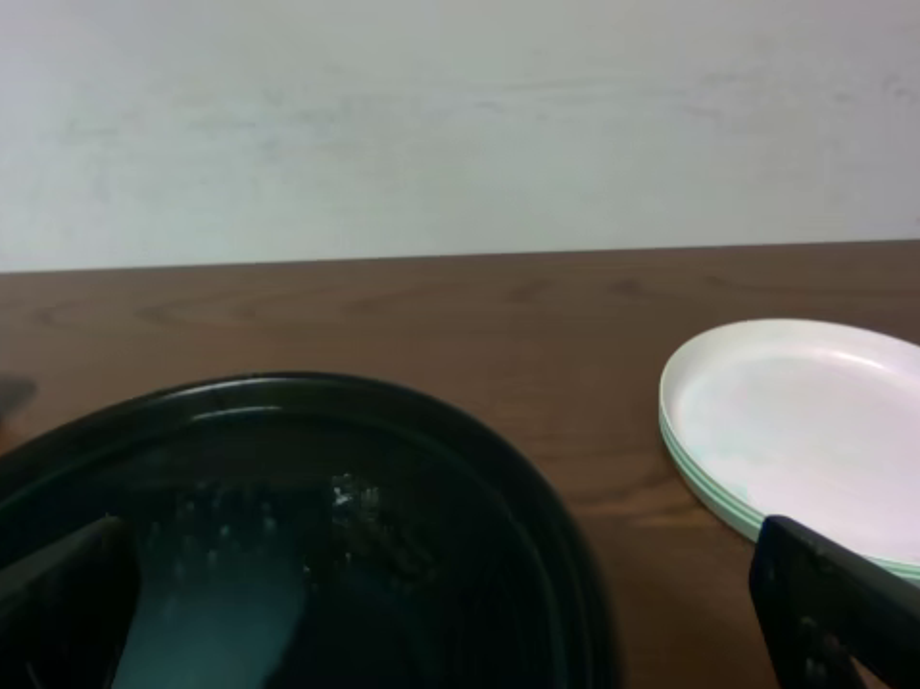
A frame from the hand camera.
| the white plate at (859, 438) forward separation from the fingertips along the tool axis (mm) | 214 |
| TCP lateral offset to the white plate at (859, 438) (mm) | right by 230 |
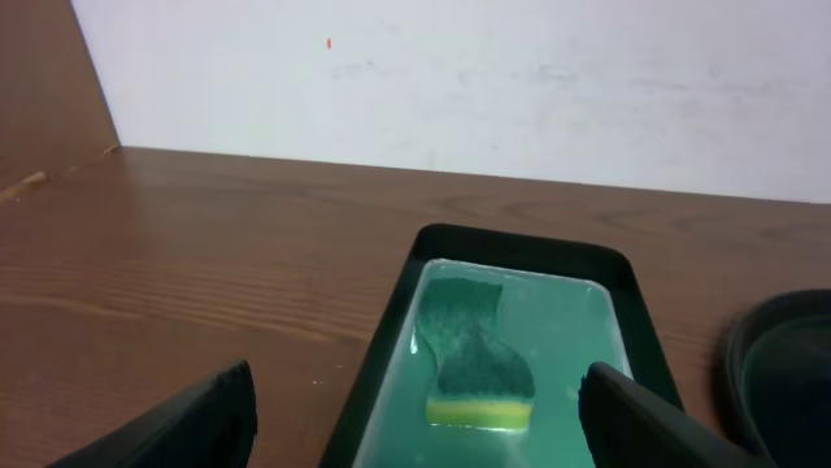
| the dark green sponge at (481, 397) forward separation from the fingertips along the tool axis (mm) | 112 |
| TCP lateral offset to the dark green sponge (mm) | right by 37 |
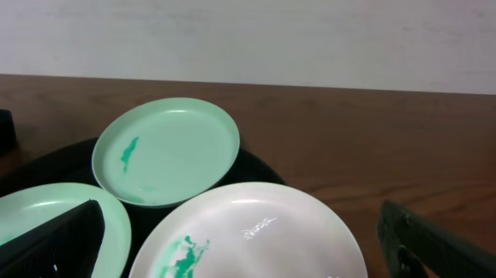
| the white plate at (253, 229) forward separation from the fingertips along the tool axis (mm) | 130 |
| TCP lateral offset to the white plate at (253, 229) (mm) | right by 17 |
